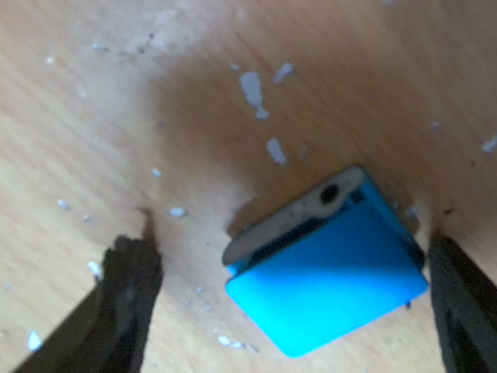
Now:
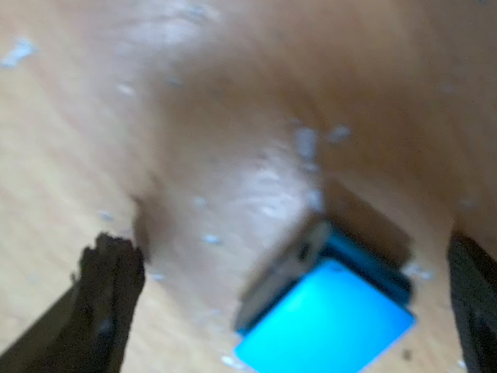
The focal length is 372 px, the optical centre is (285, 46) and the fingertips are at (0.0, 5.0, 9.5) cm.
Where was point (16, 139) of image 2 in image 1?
out of view
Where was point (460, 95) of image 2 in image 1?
[404, 4]
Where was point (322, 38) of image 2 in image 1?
out of view
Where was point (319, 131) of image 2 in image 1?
[262, 73]
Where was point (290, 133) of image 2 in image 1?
[235, 83]
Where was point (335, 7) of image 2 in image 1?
out of view
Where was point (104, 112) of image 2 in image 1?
[37, 92]
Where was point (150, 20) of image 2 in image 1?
out of view
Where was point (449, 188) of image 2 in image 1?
[415, 113]
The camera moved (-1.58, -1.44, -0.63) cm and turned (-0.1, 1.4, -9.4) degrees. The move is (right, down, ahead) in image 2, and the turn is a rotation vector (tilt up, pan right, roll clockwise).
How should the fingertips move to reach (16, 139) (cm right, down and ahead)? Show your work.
Match in image 1: out of view, so can't triangulate
Estimated depth ≈ 9.2 cm
Right of the camera ≈ -6.7 cm
Down from the camera ≈ 2.1 cm
From the fingertips = (right, down, depth) − fingertips = (-6.7, 2.1, 9.2) − (0.0, 5.0, 9.5) = (-6.7, -2.9, -0.3) cm
Between the fingers? no
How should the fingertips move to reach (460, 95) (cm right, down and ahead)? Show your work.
Match in image 1: (404, 4)
Lens distortion: small, but non-square pixels can throw off triangulation
Estimated depth ≈ 8.2 cm
Right of the camera = (x − centre x) × depth ÷ focal length = (460 − 285) × 8.2 ÷ 372 = 3.9 cm
Down from the camera = (y − centre y) × depth ÷ focal length = (95 − 46) × 8.2 ÷ 372 = 1.1 cm
From the fingertips = (right, down, depth) − fingertips = (3.9, 1.1, 8.2) − (0.0, 5.0, 9.5) = (3.9, -3.9, -1.3) cm
Between the fingers? no
